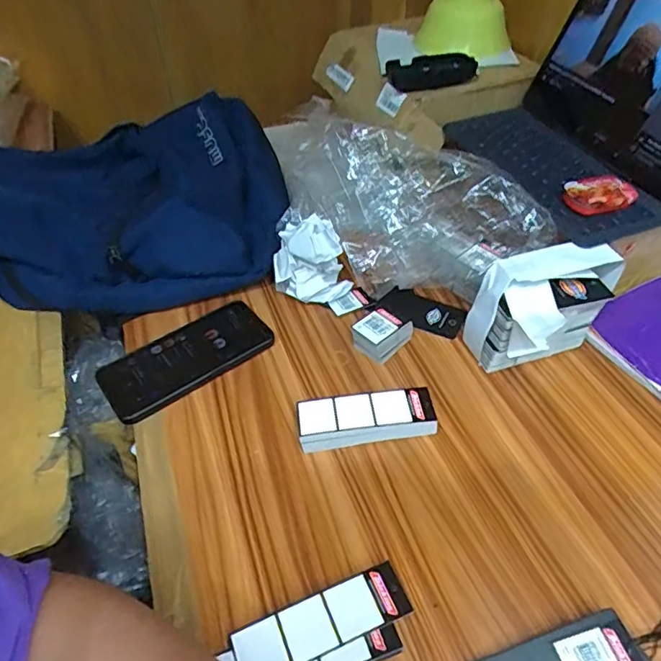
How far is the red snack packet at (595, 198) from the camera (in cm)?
52.5
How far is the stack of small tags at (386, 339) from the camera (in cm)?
54.3
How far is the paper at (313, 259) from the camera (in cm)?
57.9
